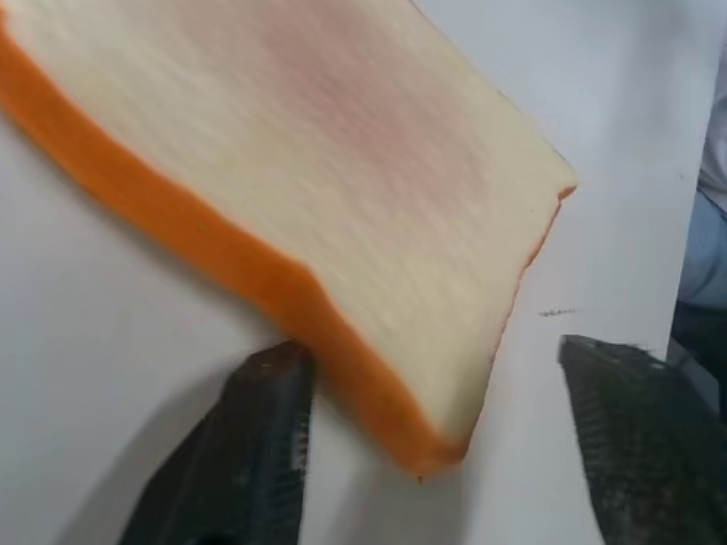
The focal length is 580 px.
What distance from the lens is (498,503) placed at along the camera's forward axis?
0.11 metres

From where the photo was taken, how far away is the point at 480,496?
106 millimetres

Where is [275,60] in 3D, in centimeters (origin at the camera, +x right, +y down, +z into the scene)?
(-1.6, -3.9, 10.8)

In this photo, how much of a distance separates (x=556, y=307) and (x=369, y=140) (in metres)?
0.07

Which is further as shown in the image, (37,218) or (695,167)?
(695,167)

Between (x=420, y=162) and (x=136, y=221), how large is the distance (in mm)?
58

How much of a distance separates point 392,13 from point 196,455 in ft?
0.36

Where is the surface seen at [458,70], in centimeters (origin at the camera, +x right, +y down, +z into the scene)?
(2.4, -5.0, 14.6)

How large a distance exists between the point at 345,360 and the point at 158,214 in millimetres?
37

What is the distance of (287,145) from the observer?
10.0cm

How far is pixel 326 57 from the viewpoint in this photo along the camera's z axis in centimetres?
11.7

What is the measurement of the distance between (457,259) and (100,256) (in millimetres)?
64

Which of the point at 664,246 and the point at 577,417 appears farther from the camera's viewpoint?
the point at 664,246

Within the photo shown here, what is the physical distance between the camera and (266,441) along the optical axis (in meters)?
0.08

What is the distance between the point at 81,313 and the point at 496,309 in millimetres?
74

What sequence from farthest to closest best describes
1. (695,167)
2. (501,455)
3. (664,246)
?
(695,167)
(664,246)
(501,455)

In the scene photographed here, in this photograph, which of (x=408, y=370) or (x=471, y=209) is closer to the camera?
(x=408, y=370)

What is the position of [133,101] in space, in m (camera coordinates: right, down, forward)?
(-0.035, -0.026, 0.090)

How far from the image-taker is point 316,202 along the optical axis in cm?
9.9

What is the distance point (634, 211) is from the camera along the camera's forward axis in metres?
0.19

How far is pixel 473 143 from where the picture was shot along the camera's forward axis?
0.14 metres

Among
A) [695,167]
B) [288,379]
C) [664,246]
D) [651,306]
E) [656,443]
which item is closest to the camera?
[656,443]

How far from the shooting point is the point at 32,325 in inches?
3.22
